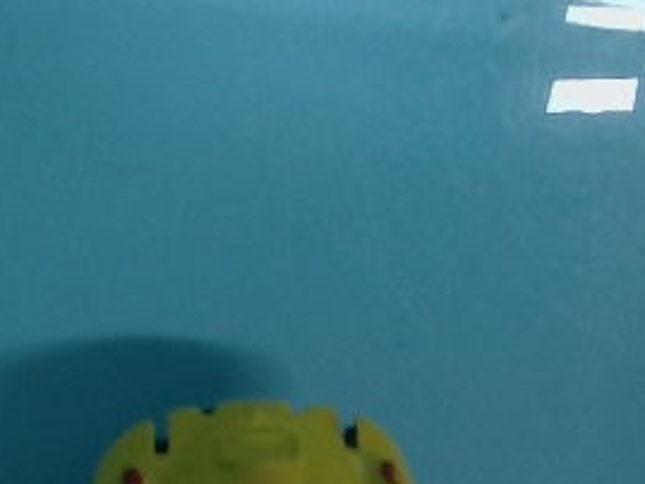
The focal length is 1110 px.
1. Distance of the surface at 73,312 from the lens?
Somewhere near 6.6 in.
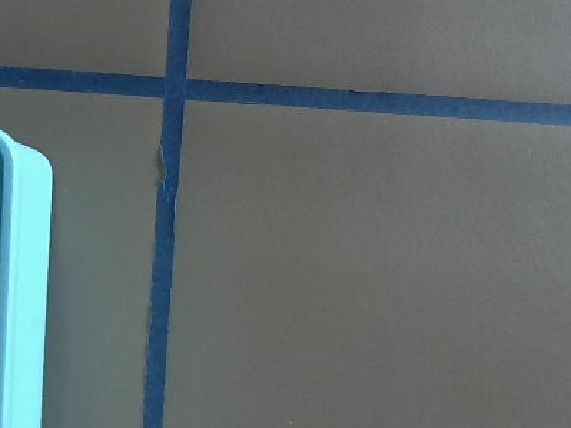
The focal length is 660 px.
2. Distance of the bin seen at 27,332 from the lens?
Somewhere near 11.4 in.
